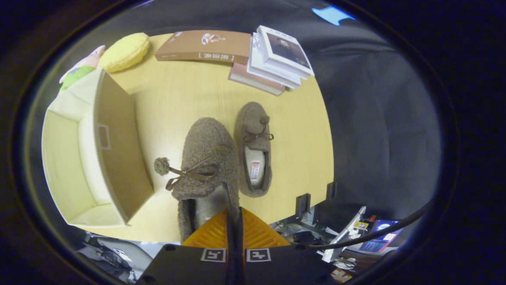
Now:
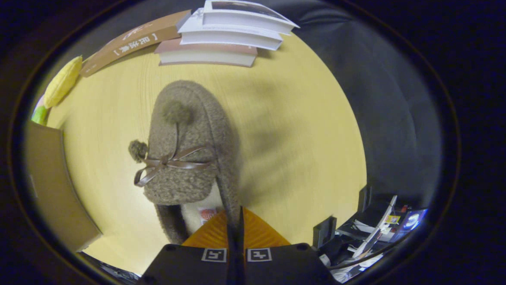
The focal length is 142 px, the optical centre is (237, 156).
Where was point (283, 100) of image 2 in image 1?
[290, 119]
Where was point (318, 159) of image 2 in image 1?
[302, 154]
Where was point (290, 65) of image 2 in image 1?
[299, 97]
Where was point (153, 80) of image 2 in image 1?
[223, 89]
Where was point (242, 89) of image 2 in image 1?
[271, 109]
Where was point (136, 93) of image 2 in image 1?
[212, 93]
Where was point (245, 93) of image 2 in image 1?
[272, 112]
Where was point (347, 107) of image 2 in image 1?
[328, 128]
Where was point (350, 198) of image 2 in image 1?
[320, 185]
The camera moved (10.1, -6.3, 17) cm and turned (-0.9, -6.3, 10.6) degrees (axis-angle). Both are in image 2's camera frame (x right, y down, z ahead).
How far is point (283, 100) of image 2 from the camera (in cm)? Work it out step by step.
In image 1: (290, 119)
Lens distortion: too large to triangulate
Depth by eye ≈ 21.2 cm
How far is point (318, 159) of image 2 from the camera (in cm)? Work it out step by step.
In image 1: (302, 154)
Lens distortion: too large to triangulate
Depth by eye ≈ 22.2 cm
